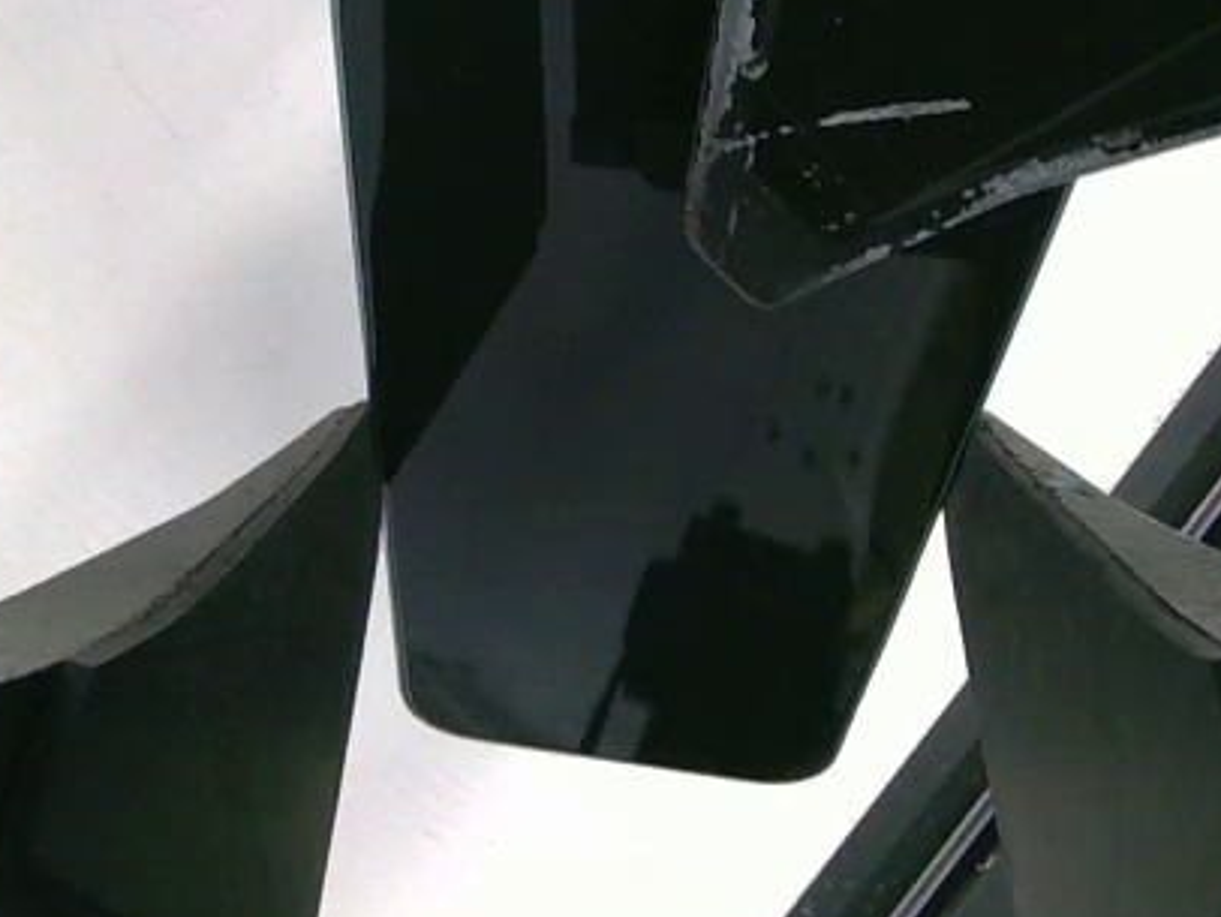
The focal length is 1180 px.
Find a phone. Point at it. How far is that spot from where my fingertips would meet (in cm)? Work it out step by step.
Where the fingertips would meet: at (670, 437), depth ≈ 14.9 cm
Phone: at (660, 485), depth ≈ 14.4 cm
Ahead = object depth - fingertip depth = 14.4 - 14.9 = -0.5 cm
Right of the fingertips ≈ -0.1 cm
Down from the fingertips ≈ 0.5 cm
Distance = √(ahead² + right² + down²) = √((-0.5)² + (-0.1)² + 0.5²) = 0.7 cm
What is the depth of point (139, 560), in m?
0.10
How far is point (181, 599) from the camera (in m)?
0.09
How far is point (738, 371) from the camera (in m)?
0.13
